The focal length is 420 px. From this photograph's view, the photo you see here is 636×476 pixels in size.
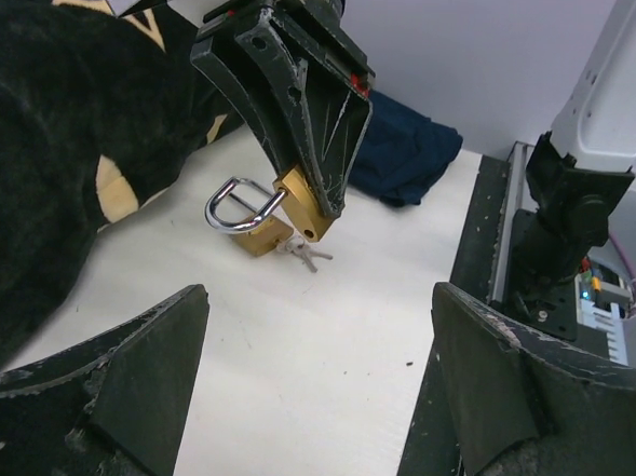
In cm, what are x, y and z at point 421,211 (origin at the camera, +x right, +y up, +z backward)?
(13.4, 3.5, -54.1)

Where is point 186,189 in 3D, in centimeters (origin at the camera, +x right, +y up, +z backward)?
(-16.5, 6.1, -53.1)

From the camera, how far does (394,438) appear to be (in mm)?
320

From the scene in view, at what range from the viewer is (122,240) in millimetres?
455

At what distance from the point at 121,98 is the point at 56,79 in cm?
5.7

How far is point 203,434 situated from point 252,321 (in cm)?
10.8

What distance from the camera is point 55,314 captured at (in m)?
0.376

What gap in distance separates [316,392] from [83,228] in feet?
0.860

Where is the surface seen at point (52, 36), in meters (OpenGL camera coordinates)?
(-0.233, 0.177, -0.369)

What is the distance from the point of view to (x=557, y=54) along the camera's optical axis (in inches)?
23.89

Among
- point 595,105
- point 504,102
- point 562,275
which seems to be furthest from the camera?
point 504,102

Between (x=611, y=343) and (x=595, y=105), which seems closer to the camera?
(x=595, y=105)

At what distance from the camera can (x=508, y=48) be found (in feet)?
2.057

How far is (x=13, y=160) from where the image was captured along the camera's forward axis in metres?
0.334

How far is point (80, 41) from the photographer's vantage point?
0.386 m

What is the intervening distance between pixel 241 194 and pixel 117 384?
46.0cm

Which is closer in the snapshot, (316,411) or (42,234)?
(316,411)

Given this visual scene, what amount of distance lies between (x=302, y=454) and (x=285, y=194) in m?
0.192

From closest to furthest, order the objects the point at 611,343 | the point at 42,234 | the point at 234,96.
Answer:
1. the point at 234,96
2. the point at 42,234
3. the point at 611,343

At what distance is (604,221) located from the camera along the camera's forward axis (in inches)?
14.60

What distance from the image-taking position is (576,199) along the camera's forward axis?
369 mm

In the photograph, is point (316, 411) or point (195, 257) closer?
point (316, 411)

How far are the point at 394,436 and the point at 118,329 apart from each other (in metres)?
0.276
